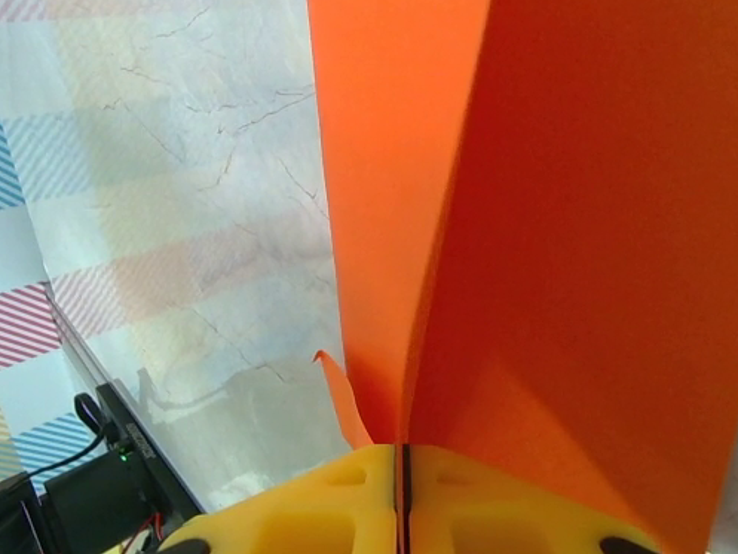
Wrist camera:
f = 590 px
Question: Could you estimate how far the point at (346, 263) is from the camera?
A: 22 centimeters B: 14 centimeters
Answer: B: 14 centimeters

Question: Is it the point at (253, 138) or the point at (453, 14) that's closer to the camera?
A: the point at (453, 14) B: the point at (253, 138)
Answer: A: the point at (453, 14)

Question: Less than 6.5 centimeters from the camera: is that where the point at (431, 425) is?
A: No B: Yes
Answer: A: No

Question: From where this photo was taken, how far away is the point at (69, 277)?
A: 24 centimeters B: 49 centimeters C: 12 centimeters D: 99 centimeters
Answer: B: 49 centimeters

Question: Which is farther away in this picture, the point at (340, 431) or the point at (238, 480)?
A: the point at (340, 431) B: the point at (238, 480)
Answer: B: the point at (238, 480)

